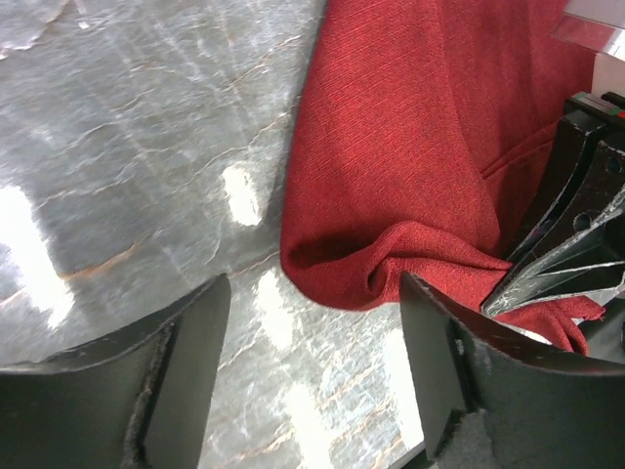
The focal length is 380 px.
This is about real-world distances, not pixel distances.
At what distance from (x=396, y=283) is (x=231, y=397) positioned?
95 millimetres

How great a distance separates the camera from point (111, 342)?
0.273 ft

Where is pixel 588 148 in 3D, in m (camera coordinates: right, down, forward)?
(0.136, -0.044, 0.191)

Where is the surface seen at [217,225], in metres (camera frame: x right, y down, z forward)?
(-0.044, -0.005, 0.165)

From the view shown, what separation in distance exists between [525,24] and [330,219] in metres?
0.186

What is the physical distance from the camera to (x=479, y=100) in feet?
0.756

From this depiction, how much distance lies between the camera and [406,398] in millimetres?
241

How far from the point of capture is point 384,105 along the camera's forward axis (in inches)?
7.46

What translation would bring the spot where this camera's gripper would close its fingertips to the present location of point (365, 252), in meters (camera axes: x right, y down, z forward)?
(0.023, -0.011, 0.022)

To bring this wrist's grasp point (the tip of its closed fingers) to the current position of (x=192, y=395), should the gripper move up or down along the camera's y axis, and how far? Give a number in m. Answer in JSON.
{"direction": "down", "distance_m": 0.025}

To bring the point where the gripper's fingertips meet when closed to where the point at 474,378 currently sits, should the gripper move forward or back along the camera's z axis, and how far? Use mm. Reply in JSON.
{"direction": "back", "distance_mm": 70}

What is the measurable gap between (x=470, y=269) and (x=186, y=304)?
164 mm

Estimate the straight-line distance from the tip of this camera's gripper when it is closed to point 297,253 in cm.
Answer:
3.2

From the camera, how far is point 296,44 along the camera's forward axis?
0.559ft

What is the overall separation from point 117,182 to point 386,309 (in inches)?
5.98

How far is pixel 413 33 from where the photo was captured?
188mm

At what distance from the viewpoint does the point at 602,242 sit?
21.9 cm

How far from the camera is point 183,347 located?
9.6 cm

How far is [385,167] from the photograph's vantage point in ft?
0.645

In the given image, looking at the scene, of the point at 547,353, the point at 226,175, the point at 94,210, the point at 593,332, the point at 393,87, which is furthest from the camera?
the point at 593,332

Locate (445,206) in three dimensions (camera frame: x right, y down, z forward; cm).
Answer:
(7.4, -1.7, 22.0)

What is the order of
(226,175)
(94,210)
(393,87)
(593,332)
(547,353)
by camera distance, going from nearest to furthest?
(547,353) < (94,210) < (226,175) < (393,87) < (593,332)

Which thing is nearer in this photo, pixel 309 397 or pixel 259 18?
pixel 259 18

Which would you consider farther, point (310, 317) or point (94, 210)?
point (310, 317)

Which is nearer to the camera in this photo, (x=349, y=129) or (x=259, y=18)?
(x=259, y=18)

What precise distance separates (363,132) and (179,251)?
0.334ft

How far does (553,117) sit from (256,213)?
22.2cm
